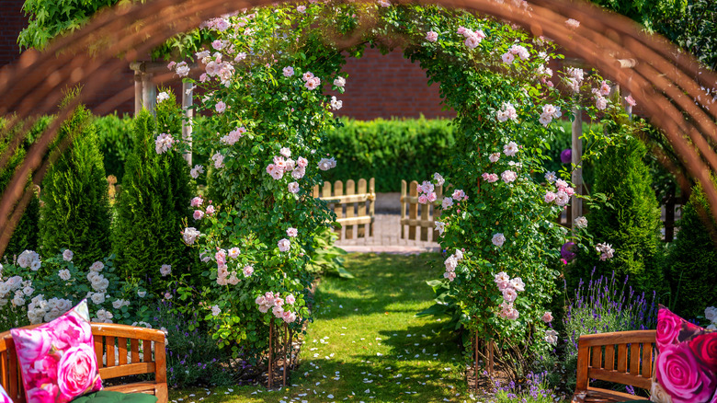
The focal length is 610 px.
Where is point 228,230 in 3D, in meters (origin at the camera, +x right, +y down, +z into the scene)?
(-0.90, 0.20, 4.18)

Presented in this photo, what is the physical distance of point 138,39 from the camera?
1684 mm

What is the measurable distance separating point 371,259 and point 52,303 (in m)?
4.58

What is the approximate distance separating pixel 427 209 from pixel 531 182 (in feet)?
16.2

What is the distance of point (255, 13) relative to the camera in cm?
413

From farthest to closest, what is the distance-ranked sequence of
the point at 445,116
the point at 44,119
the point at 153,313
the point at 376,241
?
the point at 445,116
the point at 376,241
the point at 44,119
the point at 153,313

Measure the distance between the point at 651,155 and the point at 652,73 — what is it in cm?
502

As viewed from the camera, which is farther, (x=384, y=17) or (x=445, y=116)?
(x=445, y=116)

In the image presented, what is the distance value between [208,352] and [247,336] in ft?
1.46

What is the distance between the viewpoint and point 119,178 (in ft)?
32.9

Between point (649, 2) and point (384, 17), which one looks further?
point (649, 2)

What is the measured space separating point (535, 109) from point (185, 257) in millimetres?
2850

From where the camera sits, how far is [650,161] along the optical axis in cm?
649

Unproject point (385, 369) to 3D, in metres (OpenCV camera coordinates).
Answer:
(0.21, 1.31, 4.73)

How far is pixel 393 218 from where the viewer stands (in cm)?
1090

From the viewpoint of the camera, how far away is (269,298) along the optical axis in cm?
399

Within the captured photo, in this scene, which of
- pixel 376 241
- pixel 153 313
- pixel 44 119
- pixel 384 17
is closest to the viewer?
pixel 384 17

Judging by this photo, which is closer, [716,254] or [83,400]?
[83,400]

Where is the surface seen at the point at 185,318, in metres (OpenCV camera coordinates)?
(-1.36, 0.92, 4.77)

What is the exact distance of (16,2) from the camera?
1137 cm

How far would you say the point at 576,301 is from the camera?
14.9 feet

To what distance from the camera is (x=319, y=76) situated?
421 centimetres

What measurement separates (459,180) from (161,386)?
230cm
